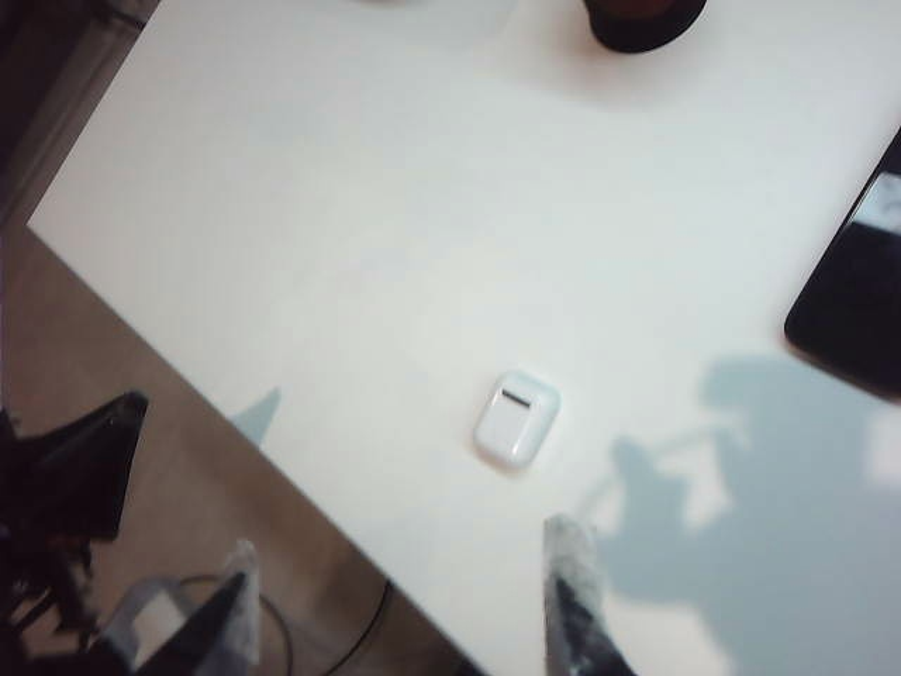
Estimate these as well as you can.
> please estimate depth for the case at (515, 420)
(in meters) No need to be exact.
I'd say 0.40m.
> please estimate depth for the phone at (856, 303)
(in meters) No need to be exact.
I'd say 0.34m.
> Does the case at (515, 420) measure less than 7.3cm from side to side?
yes
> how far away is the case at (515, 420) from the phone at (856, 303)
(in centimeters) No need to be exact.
20cm
